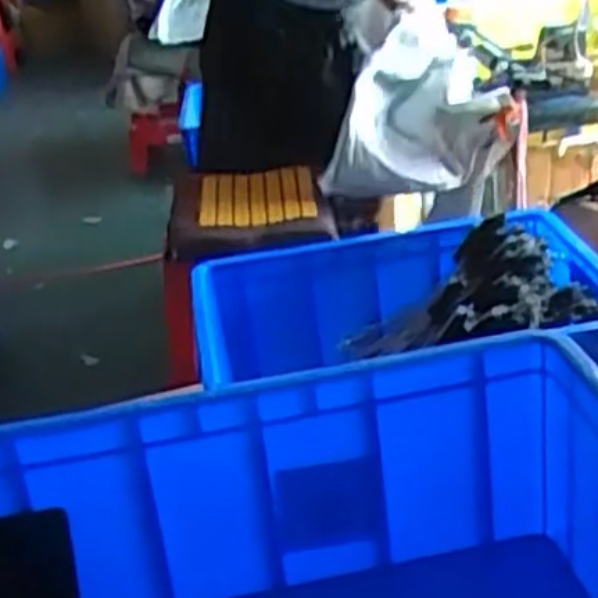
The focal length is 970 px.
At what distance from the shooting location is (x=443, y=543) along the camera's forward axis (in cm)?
103.5

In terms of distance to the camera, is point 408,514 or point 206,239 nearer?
point 408,514

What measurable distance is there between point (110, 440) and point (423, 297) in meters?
0.865

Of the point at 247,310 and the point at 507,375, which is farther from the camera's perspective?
the point at 247,310

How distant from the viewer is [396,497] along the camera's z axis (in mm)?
1013

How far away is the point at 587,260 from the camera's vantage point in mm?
1477

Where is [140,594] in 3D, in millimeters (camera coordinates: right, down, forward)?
(-162, 303, 1014)

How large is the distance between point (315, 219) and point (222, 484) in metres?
1.004

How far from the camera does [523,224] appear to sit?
1.557 m

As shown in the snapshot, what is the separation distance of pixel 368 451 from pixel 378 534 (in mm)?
103

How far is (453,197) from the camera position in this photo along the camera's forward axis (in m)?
2.023

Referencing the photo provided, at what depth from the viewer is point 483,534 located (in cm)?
103.8

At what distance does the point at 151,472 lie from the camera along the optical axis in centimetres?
95.5

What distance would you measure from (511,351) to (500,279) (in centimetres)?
43.9

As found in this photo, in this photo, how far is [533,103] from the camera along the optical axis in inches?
78.24

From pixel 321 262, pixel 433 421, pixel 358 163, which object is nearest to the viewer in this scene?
pixel 433 421

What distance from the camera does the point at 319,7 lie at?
6.796 ft

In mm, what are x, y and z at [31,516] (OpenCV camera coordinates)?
(-253, 206, 937)

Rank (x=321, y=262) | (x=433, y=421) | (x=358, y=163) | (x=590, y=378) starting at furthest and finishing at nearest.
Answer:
(x=358, y=163) > (x=321, y=262) > (x=433, y=421) > (x=590, y=378)

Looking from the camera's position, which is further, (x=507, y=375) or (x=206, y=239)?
(x=206, y=239)

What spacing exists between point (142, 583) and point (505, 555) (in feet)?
1.243

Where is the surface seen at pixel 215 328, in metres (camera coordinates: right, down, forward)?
(-0.143, 0.050, 1.684)

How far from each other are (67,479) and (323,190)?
3.754ft
